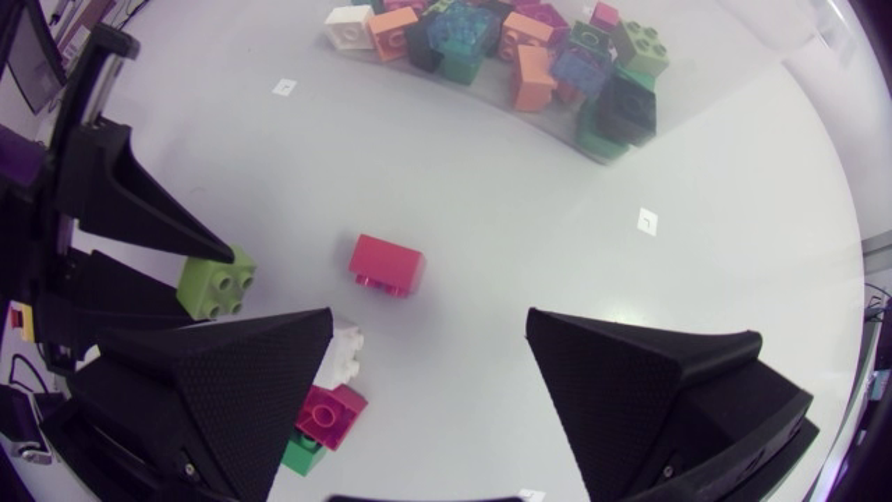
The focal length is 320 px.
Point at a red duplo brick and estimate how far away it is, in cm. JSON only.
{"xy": [386, 262], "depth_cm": 14.6}
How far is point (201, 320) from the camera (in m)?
0.116
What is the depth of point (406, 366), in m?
0.165
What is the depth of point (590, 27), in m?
0.094
